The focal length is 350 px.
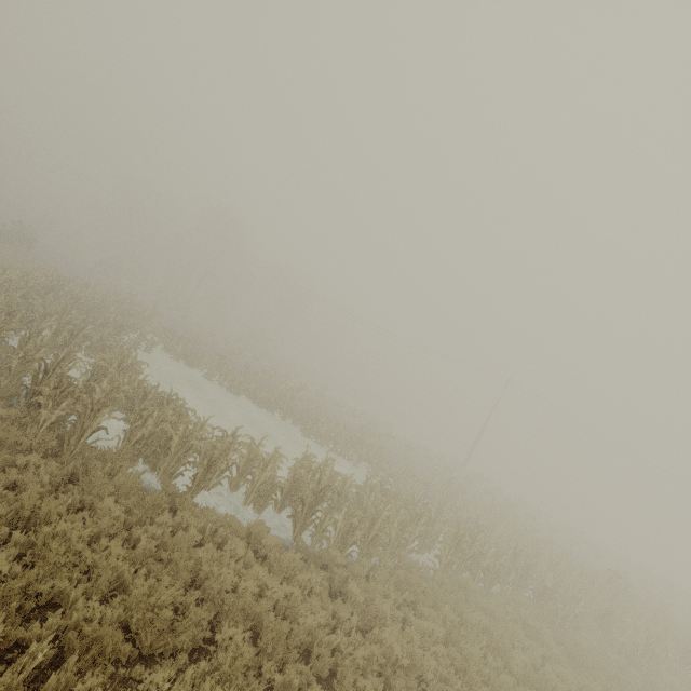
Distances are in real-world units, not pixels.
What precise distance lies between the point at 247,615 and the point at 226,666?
1.26 metres

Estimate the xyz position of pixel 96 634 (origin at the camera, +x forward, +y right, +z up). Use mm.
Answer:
(4520, -3255, -3778)

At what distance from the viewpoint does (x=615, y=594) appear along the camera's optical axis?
1670cm

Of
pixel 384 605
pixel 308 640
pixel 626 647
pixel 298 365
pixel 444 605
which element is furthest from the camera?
pixel 298 365

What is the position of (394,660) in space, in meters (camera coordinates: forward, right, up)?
(6.70, 0.95, -6.10)

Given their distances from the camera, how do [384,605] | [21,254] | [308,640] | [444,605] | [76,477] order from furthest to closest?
1. [21,254]
2. [444,605]
3. [384,605]
4. [76,477]
5. [308,640]

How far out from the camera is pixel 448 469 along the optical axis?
107 feet

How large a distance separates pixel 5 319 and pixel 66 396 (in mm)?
5110

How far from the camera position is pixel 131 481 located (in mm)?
7387

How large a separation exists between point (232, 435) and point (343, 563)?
5.12 metres

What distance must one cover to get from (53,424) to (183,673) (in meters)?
5.62

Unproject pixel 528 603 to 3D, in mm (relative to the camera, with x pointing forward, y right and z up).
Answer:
(12633, 6691, -9415)

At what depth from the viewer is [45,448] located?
24.0 feet

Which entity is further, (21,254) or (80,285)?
(21,254)

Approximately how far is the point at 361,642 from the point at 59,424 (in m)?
8.06

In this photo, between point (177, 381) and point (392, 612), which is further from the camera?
point (177, 381)

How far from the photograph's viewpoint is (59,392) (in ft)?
26.1

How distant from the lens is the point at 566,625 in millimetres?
12859

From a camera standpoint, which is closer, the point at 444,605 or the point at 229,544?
the point at 229,544

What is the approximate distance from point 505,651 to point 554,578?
647 cm

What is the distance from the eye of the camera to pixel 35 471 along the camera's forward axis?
6.56 metres
